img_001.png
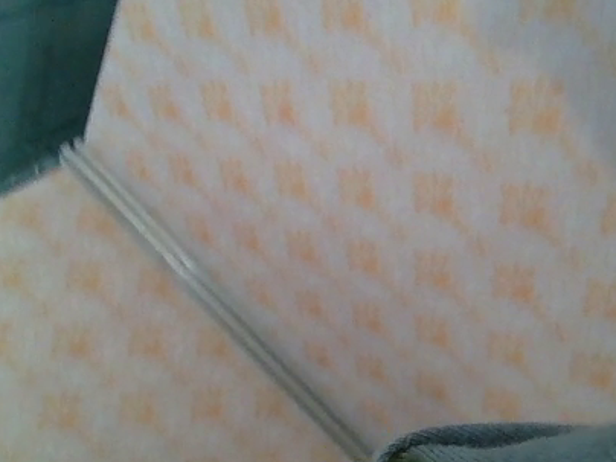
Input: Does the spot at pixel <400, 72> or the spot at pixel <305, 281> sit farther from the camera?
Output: Farther: the spot at pixel <305, 281>
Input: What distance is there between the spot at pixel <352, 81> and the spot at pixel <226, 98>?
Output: Roughly 18.2 cm.
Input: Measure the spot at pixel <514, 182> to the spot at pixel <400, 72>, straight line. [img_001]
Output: I'd say 14.5 cm.
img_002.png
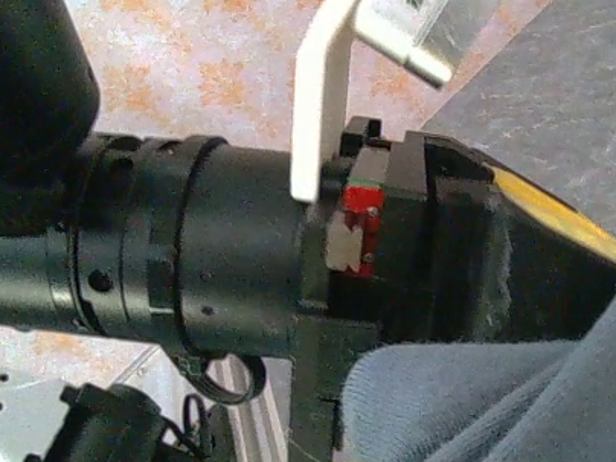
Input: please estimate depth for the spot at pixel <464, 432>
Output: Estimated at 7.2 cm.
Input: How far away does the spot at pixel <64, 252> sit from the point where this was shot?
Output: Estimated at 14.6 cm.
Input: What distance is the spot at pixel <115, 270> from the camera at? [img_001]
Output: Around 87.7 cm.
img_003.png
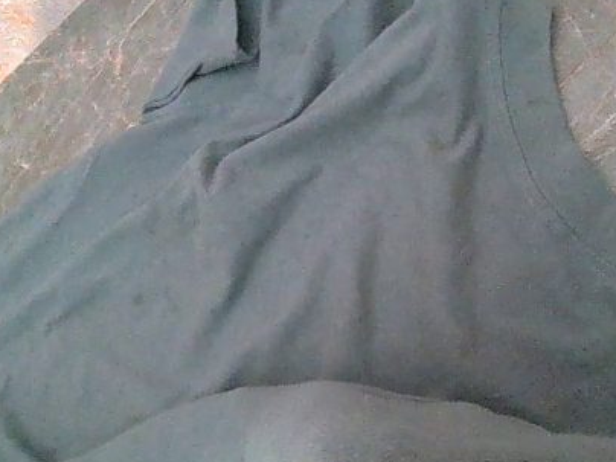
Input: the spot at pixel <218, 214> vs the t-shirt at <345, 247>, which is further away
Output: Probably the spot at pixel <218, 214>.
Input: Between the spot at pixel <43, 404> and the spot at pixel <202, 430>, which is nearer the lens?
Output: The spot at pixel <202, 430>.
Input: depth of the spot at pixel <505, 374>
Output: Its depth is about 27.5 cm.
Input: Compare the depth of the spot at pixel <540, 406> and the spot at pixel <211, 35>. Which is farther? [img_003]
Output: Farther: the spot at pixel <211, 35>
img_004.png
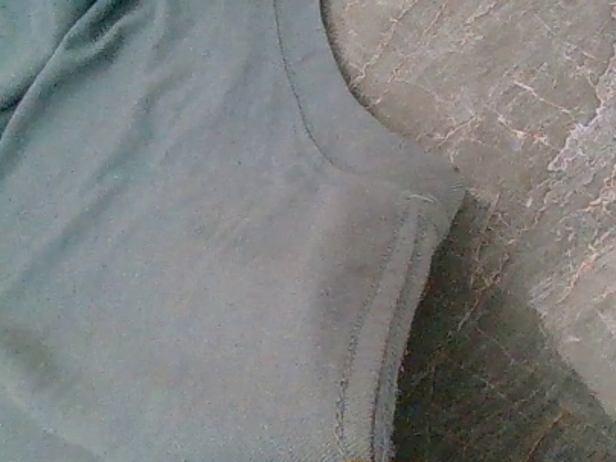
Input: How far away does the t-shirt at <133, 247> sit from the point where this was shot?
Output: The t-shirt at <133, 247> sits about 32.2 cm away.
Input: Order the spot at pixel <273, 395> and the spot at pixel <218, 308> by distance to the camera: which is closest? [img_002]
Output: The spot at pixel <218, 308> is closer.
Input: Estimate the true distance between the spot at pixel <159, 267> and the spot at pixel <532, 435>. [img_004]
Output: It comes to 19.6 cm.
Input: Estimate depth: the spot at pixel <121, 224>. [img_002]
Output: I'd estimate 14.5 cm.
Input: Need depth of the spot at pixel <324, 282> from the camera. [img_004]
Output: Somewhere near 23.7 cm.
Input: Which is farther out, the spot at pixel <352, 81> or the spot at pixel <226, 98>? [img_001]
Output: The spot at pixel <226, 98> is deeper.
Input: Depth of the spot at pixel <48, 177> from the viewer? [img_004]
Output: The camera is 38.1 cm from the spot at pixel <48, 177>.
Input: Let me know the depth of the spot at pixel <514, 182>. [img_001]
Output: Estimated at 53.0 cm.
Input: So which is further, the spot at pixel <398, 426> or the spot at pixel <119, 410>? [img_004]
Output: My answer is the spot at pixel <119, 410>.
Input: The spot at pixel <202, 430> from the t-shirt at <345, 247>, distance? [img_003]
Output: Roughly 13.7 cm.
